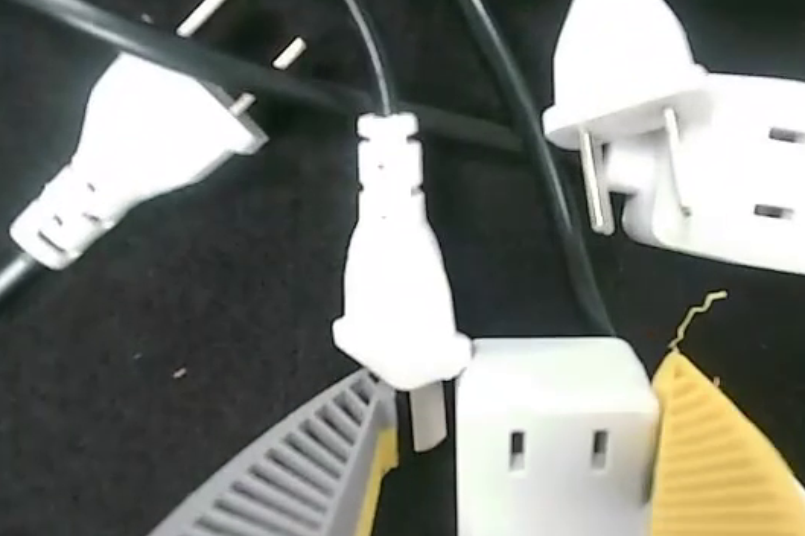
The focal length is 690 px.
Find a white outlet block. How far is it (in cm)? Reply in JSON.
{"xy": [804, 178], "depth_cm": 11.0}
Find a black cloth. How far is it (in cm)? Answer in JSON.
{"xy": [216, 283], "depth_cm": 11.6}
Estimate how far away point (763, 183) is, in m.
0.109
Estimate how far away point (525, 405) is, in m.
0.100
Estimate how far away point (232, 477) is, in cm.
9.2
